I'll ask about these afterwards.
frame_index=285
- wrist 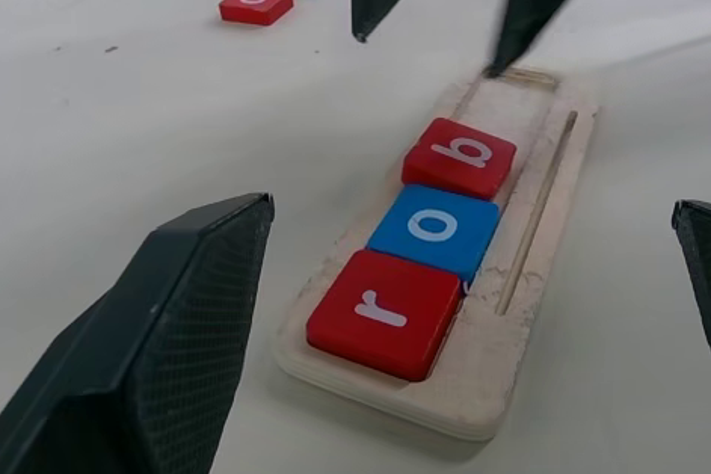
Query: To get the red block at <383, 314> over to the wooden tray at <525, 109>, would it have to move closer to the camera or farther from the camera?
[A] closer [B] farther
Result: B
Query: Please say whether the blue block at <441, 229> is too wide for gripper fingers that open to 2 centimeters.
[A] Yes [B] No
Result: A
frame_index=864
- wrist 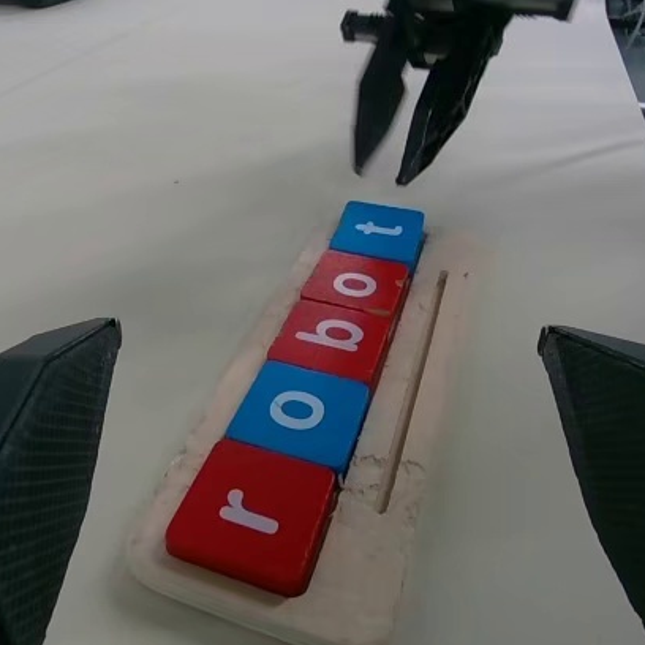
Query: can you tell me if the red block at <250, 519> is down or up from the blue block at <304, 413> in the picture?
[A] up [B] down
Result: B
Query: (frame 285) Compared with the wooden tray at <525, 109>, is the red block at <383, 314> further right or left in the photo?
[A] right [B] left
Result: B
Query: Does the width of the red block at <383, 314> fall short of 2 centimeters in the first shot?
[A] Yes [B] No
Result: B
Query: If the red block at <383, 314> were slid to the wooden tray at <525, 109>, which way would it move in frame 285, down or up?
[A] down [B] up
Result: B
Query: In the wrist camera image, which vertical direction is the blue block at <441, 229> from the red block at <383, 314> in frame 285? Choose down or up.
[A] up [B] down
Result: A
